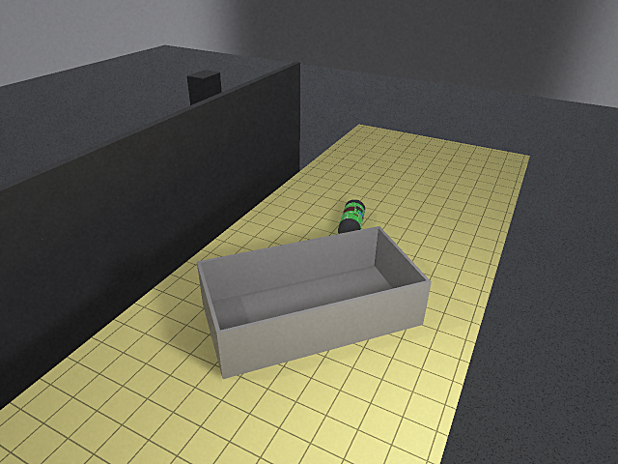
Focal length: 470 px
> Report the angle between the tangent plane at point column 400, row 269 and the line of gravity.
0°
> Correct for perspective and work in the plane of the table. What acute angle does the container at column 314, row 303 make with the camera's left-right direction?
20°
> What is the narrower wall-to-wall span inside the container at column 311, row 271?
16.2 centimetres
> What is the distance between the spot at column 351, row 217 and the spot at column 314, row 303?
23.4 centimetres
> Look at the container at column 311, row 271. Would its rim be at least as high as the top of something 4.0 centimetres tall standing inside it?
yes
